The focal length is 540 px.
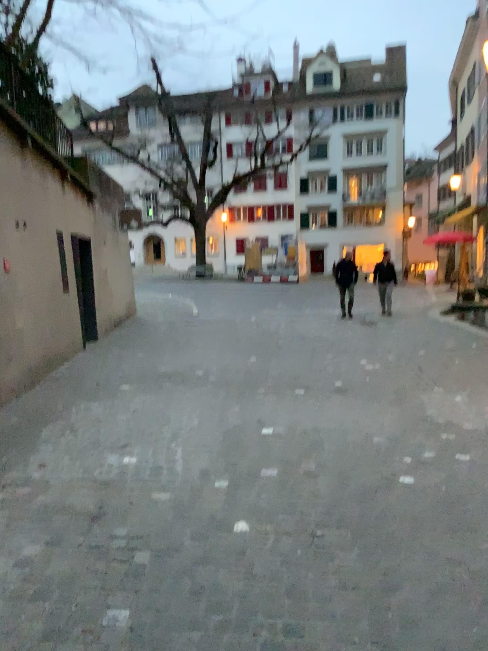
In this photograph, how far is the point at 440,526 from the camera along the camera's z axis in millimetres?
2752

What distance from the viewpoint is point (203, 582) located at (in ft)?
7.54

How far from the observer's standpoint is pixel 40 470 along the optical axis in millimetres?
3500

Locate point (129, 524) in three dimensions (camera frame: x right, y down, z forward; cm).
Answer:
(-58, 106, 278)

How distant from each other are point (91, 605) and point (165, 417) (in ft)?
8.33

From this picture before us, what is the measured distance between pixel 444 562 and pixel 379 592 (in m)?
0.41

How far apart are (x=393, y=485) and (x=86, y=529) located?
1.78 meters

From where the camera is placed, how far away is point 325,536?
2.66m

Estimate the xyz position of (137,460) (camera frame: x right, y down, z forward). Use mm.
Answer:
(-718, 963, 3668)

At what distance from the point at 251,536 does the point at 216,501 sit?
0.44 meters

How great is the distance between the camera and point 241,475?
342cm

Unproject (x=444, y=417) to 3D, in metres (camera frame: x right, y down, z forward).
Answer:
(1.70, 0.83, 4.54)

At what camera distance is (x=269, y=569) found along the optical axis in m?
2.39

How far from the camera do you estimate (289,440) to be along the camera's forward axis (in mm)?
4090

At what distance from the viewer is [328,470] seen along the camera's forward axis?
3.50 metres

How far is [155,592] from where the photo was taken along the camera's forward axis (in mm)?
2225
